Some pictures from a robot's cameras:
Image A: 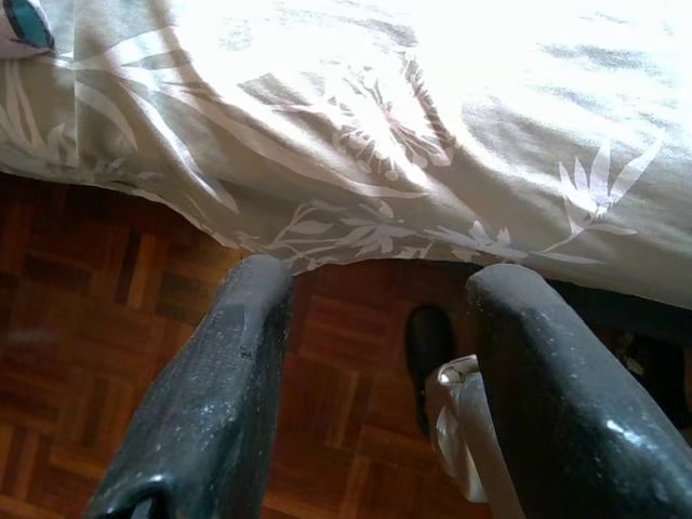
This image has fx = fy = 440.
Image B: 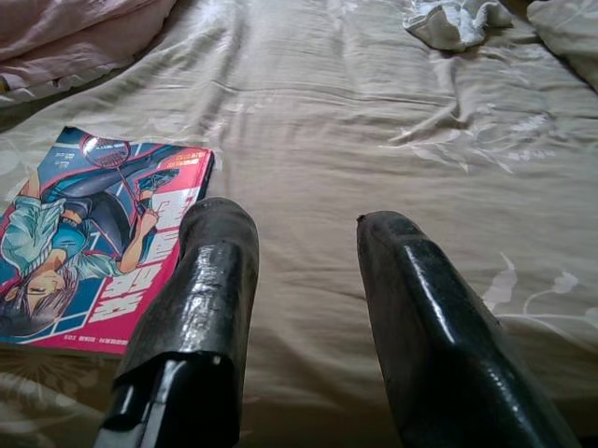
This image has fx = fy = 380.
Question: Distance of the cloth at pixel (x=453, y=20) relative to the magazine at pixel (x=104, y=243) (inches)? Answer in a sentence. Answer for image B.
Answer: The segment joining the magazine at pixel (x=104, y=243) and the cloth at pixel (x=453, y=20) has a length of 24.8 in.

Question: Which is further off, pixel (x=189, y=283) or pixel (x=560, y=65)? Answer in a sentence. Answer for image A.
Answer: Comparing pixel (x=560, y=65) and pixel (x=189, y=283), the more distant object is pixel (x=189, y=283).

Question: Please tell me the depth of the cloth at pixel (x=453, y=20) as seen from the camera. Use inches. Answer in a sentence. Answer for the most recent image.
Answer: Seen from the camera, the cloth at pixel (x=453, y=20) lies at a depth of 24.2 in.

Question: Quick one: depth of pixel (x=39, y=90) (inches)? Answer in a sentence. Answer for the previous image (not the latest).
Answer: Seen from the camera, pixel (x=39, y=90) lies at a depth of 11.1 in.

